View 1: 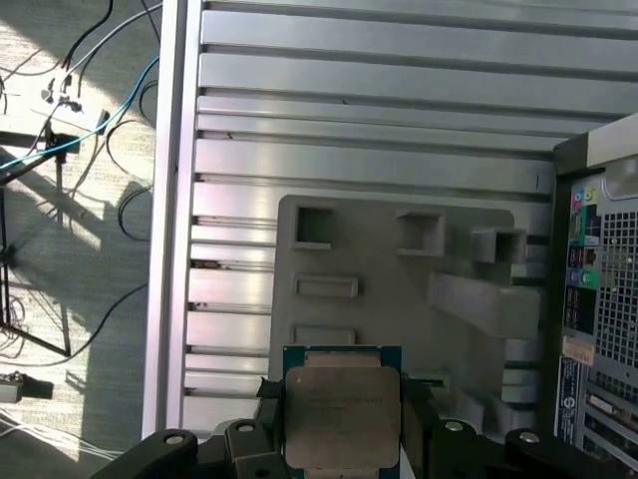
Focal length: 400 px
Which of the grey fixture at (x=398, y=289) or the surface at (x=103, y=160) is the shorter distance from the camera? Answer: Between the surface at (x=103, y=160) and the grey fixture at (x=398, y=289), the nearer to the camera turns out to be the grey fixture at (x=398, y=289).
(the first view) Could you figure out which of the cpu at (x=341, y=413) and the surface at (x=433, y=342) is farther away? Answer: Between the surface at (x=433, y=342) and the cpu at (x=341, y=413), the one that lies farther from the camera is the surface at (x=433, y=342).
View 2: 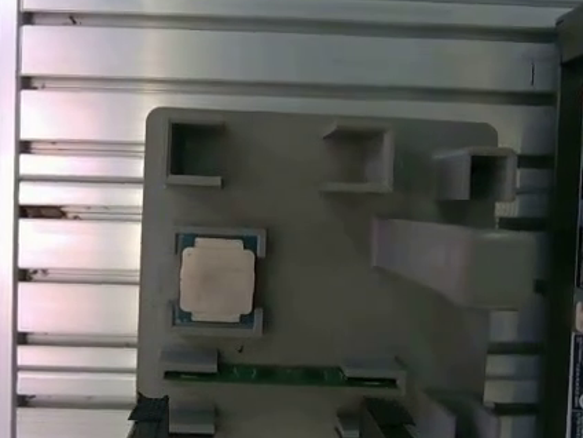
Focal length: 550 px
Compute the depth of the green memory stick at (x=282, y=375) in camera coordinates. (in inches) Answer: In camera coordinates, the green memory stick at (x=282, y=375) has a depth of 13.0 inches.
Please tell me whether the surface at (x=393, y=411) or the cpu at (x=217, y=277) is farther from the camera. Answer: From the camera's viewpoint, the farther of the surface at (x=393, y=411) and the cpu at (x=217, y=277) is the cpu at (x=217, y=277).
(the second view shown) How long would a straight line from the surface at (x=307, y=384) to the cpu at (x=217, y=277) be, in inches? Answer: The segment joining the surface at (x=307, y=384) and the cpu at (x=217, y=277) has a length of 3.2 inches.
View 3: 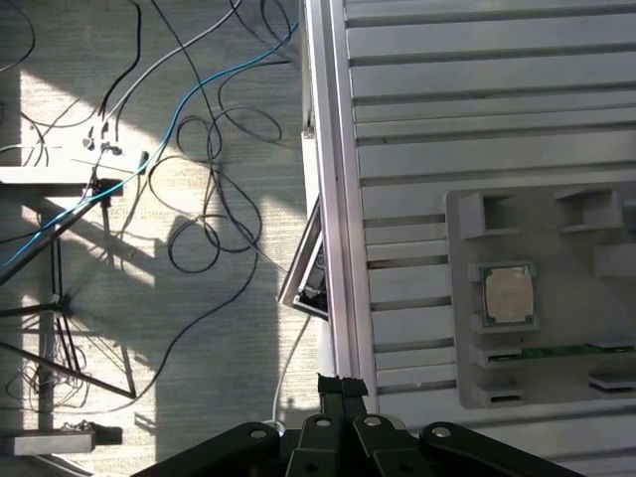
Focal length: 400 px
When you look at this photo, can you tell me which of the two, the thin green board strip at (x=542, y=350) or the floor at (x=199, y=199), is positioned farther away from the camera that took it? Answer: Of the thin green board strip at (x=542, y=350) and the floor at (x=199, y=199), the more distant from the viewpoint is the floor.
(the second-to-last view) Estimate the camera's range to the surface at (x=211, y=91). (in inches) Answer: The surface at (x=211, y=91) lies at roughly 13.1 inches from the camera.
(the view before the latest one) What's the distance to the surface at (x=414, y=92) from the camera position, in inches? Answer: The surface at (x=414, y=92) has a depth from the camera of 13.7 inches.
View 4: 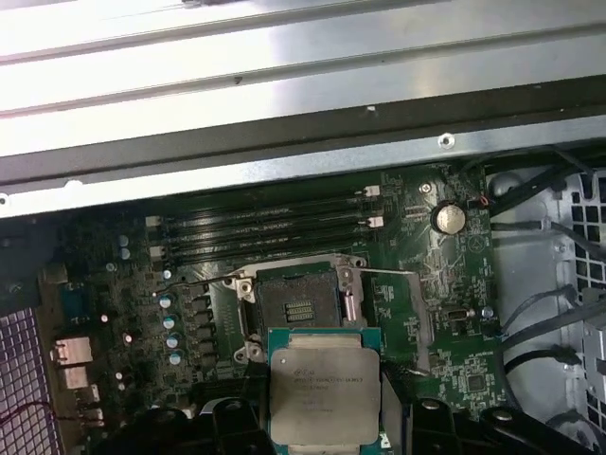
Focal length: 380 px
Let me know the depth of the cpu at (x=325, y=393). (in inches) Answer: The picture puts the cpu at (x=325, y=393) at a depth of 5.8 inches.
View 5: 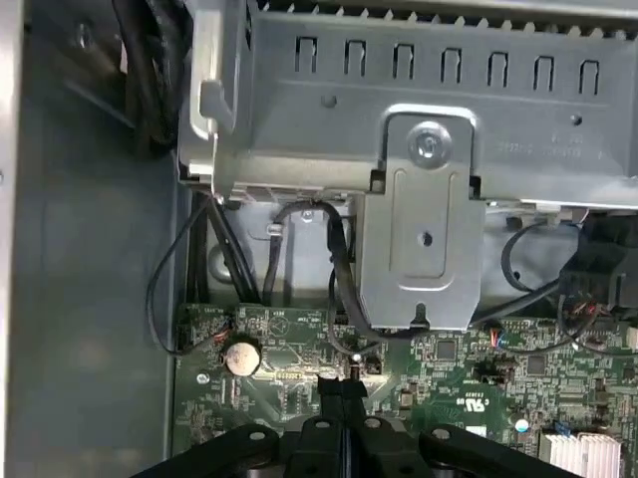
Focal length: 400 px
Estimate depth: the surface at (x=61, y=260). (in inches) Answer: The camera depth at the surface at (x=61, y=260) is 4.6 inches.
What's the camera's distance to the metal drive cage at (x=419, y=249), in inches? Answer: The range from the camera to the metal drive cage at (x=419, y=249) is 6.2 inches.
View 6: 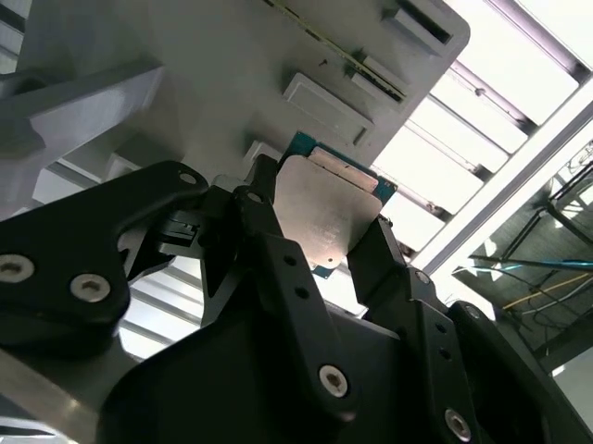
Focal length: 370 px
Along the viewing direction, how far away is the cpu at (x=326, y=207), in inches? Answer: The camera is separated from the cpu at (x=326, y=207) by 5.7 inches.
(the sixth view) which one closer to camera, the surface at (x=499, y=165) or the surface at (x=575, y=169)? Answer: Of the surface at (x=499, y=165) and the surface at (x=575, y=169), nearest the camera position is the surface at (x=499, y=165).
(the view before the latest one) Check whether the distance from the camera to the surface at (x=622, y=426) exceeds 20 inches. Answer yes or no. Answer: no
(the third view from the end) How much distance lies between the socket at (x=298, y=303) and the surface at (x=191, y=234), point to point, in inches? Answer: Taking depth into account, the socket at (x=298, y=303) and the surface at (x=191, y=234) are 3.6 inches apart.
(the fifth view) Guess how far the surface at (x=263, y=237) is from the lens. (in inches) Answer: The surface at (x=263, y=237) lies at roughly 10.0 inches from the camera.
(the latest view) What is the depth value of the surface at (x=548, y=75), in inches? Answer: The surface at (x=548, y=75) lies at roughly 8.8 inches from the camera.
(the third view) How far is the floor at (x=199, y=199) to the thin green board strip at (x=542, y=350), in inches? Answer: The floor at (x=199, y=199) and the thin green board strip at (x=542, y=350) are 41.4 inches apart.
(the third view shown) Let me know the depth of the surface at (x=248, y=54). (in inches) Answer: Along the camera's viewing axis, the surface at (x=248, y=54) is 48.4 inches out.
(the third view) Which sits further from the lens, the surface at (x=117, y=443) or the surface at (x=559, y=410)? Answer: When the surface at (x=559, y=410) and the surface at (x=117, y=443) are compared by camera distance, the farther is the surface at (x=117, y=443).
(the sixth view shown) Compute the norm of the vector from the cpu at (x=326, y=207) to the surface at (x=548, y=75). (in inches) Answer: Measured in 3D, the distance from the cpu at (x=326, y=207) to the surface at (x=548, y=75) is 7.3 inches.
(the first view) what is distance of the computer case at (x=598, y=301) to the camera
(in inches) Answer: Along the camera's viewing axis, the computer case at (x=598, y=301) is 12.3 inches out.
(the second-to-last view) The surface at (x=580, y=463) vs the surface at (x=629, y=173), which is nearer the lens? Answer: Between the surface at (x=629, y=173) and the surface at (x=580, y=463), the nearer to the camera turns out to be the surface at (x=629, y=173).
